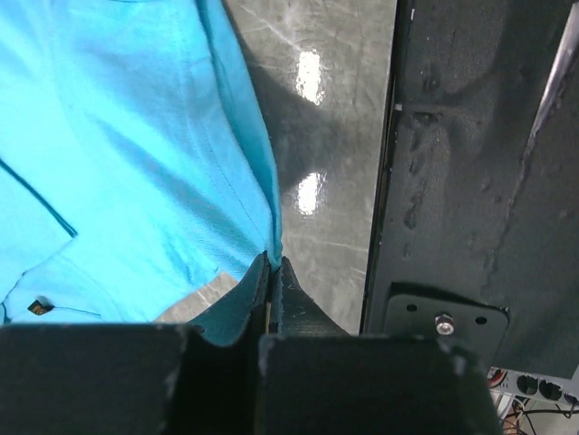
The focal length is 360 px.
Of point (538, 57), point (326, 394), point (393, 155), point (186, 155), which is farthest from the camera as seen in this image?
point (186, 155)

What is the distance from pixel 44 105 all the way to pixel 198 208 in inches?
5.07

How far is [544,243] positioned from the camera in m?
0.19

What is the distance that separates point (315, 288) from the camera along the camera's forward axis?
25.1 cm

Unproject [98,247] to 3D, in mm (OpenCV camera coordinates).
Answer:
(-156, 25, 292)

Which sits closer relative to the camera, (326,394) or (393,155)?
(326,394)

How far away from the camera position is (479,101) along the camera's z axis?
0.547ft

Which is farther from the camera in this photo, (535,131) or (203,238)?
(203,238)

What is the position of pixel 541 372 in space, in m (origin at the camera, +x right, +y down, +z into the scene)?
(0.160, 0.098, 0.224)

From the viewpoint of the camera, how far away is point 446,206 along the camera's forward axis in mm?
195

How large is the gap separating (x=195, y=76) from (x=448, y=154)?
5.53 inches

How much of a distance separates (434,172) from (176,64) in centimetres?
15.1

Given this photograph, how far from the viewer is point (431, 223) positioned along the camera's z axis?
0.20 meters

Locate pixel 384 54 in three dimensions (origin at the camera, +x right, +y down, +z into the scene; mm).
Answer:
(45, -78, 171)

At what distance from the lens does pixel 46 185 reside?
0.902 ft

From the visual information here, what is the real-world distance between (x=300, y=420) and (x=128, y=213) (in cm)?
26.5

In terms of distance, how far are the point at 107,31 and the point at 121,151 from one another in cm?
6.7

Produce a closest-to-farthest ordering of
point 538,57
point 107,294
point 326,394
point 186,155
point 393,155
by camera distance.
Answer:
point 326,394 < point 538,57 < point 393,155 < point 186,155 < point 107,294

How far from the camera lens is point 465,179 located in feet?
0.61

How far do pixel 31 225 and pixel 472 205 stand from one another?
0.33 meters

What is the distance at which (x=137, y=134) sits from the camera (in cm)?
21.8

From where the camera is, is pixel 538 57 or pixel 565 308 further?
pixel 565 308

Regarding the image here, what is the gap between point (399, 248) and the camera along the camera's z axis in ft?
0.71
